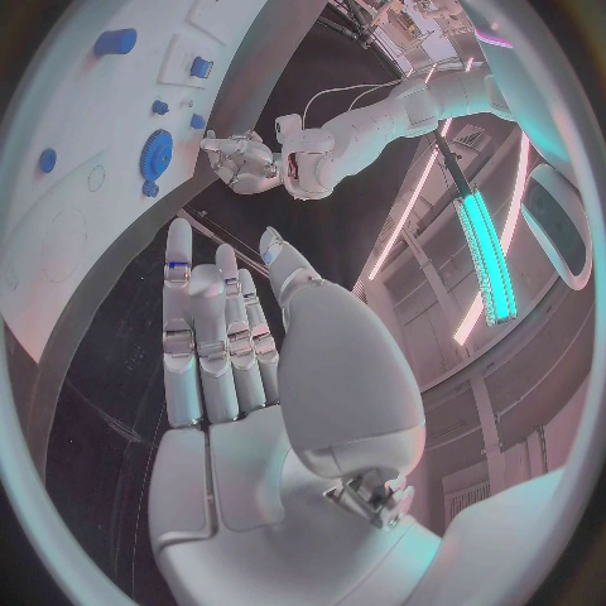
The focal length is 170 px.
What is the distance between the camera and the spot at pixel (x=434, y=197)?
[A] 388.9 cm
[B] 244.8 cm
[B]
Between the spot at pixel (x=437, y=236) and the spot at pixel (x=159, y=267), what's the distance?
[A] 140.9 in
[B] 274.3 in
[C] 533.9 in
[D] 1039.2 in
[A]
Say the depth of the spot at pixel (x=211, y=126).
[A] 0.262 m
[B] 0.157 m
[A]
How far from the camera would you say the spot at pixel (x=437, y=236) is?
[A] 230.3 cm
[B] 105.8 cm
[A]
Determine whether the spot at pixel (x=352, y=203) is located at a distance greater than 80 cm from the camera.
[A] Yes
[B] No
[A]
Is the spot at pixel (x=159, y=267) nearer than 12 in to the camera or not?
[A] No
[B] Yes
[A]
